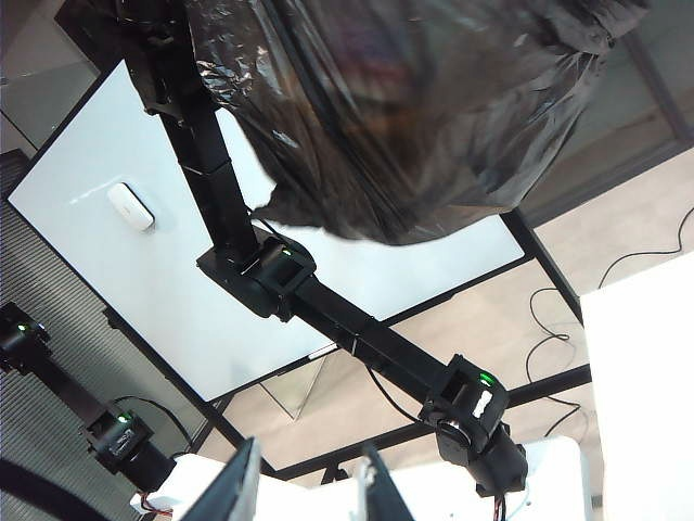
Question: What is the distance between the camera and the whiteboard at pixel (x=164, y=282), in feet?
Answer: Its depth is about 4.5 ft.

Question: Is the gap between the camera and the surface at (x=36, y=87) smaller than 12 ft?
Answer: yes

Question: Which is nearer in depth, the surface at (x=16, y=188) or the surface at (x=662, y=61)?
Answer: The surface at (x=16, y=188).

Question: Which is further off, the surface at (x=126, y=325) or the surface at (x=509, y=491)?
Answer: That's the surface at (x=126, y=325).

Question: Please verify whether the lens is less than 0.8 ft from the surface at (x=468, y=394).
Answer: no

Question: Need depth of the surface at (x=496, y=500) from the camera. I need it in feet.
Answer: 1.7 ft.

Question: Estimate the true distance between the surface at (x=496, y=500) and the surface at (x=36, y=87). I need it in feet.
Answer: 9.7 ft or so.

